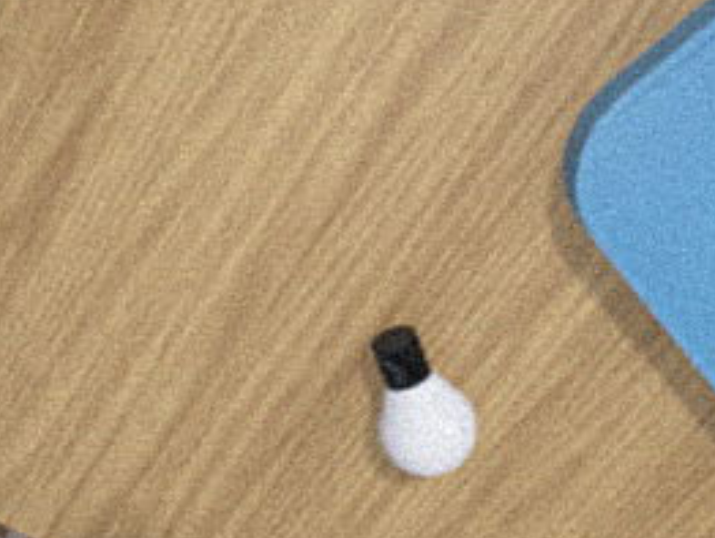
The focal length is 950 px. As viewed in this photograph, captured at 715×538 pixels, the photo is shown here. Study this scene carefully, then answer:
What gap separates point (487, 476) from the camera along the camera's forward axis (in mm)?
358

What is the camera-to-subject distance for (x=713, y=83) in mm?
307

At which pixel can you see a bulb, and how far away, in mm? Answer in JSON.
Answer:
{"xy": [418, 408], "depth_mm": 315}

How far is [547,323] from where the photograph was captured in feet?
1.10

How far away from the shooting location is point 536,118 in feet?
1.02

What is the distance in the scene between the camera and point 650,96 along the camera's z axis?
308 mm
